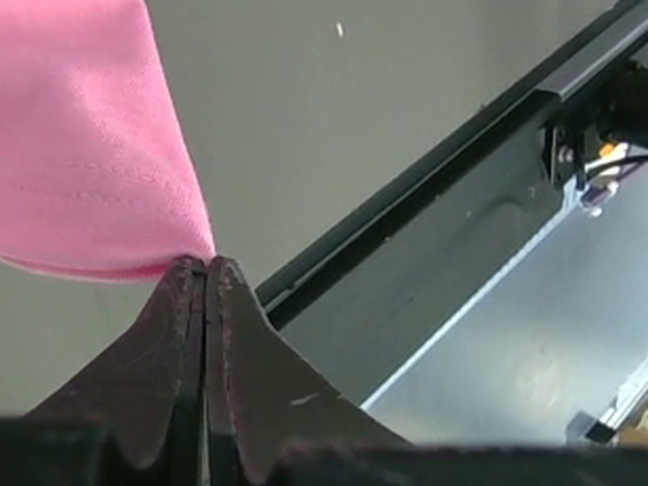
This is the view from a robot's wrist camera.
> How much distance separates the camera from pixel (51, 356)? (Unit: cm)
Roughly 36.4 centimetres.
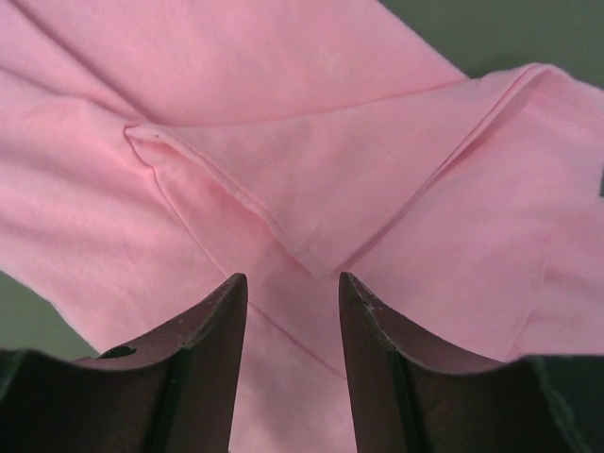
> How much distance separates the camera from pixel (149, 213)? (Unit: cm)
Roughly 16.7 centimetres.
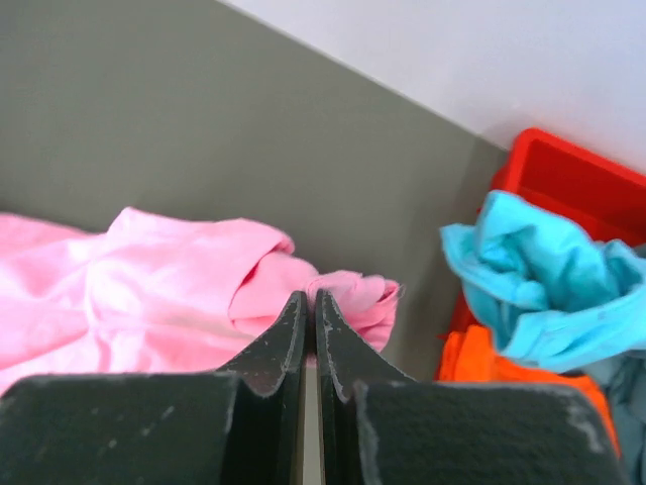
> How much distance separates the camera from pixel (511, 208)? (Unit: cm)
Roughly 27.1 centimetres.
